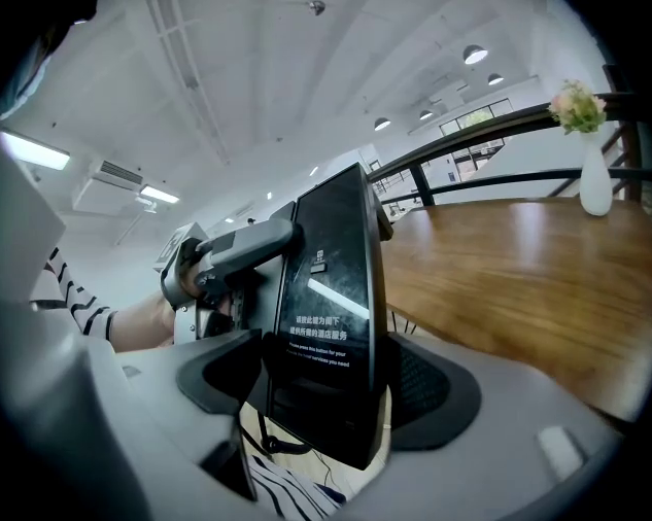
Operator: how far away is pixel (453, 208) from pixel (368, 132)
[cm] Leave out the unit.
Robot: 561.2
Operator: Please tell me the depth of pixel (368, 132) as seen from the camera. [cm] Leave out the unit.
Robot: 433.7
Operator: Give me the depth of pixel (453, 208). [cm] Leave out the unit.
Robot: 61.7
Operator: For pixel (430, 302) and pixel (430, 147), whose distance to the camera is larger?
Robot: pixel (430, 147)
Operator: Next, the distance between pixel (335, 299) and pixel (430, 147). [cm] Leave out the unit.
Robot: 93.2
